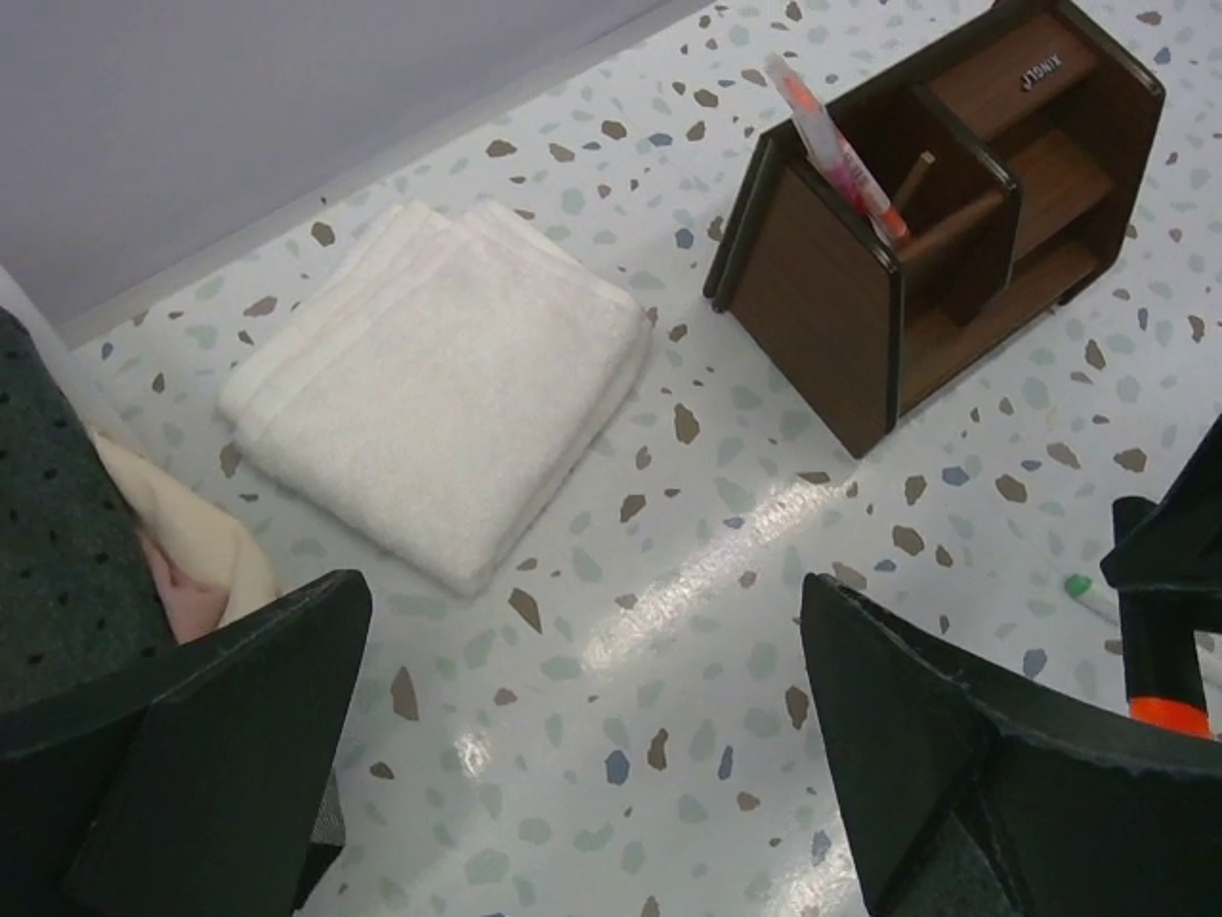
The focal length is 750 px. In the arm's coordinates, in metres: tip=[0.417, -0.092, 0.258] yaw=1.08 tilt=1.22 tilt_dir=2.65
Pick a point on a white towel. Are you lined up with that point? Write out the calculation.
White towel: pixel (426, 400)
Spot straight below the gripper: (599, 692)
Gap right in the picture ~ -0.092 m
Gap up in the picture ~ 0.147 m
Picture right, in the arm's axes = (cos(yaw), sin(yaw)) = (cos(1.08), sin(1.08)) = (0.471, 0.882)
Picture up, in the arm's axes = (-sin(yaw), cos(yaw)) = (-0.882, 0.471)
Move = gap right * picture right + gap up * picture up = -0.092 * (0.471, 0.882) + 0.147 * (-0.882, 0.471) = (-0.173, -0.012) m
Target = tip + move = (0.417, -0.092) + (-0.173, -0.012) = (0.244, -0.104) m
Length of the move = sqrt((-0.173)**2 + (-0.012)**2) = 0.173 m
Lined up (within 0.02 m)? 0.173 >= 0.02, so no
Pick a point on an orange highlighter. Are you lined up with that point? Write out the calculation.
Orange highlighter: pixel (833, 157)
Spot straight below the gripper: (599, 692)
Gap right in the picture ~ 0.098 m
Gap up in the picture ~ 0.202 m
Picture right, in the arm's axes = (cos(yaw), sin(yaw)) = (cos(1.08), sin(1.08)) = (0.471, 0.882)
Picture up, in the arm's axes = (-sin(yaw), cos(yaw)) = (-0.882, 0.471)
Move = gap right * picture right + gap up * picture up = 0.098 * (0.471, 0.882) + 0.202 * (-0.882, 0.471) = (-0.132, 0.182) m
Target = tip + move = (0.417, -0.092) + (-0.132, 0.182) = (0.285, 0.090) m
Length of the move = sqrt((-0.132)**2 + 0.182**2) = 0.225 m
Lined up (within 0.02 m)? 0.225 >= 0.02, so no
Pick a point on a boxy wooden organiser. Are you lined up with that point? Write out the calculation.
Boxy wooden organiser: pixel (1016, 218)
Spot straight below the gripper: (599, 692)
Gap right in the picture ~ 0.192 m
Gap up in the picture ~ 0.198 m
Picture right, in the arm's axes = (cos(yaw), sin(yaw)) = (cos(1.08), sin(1.08)) = (0.471, 0.882)
Picture up, in the arm's axes = (-sin(yaw), cos(yaw)) = (-0.882, 0.471)
Move = gap right * picture right + gap up * picture up = 0.192 * (0.471, 0.882) + 0.198 * (-0.882, 0.471) = (-0.084, 0.263) m
Target = tip + move = (0.417, -0.092) + (-0.084, 0.263) = (0.333, 0.171) m
Length of the move = sqrt((-0.084)**2 + 0.263**2) = 0.276 m
Lined up (within 0.02 m)? 0.276 >= 0.02, so no
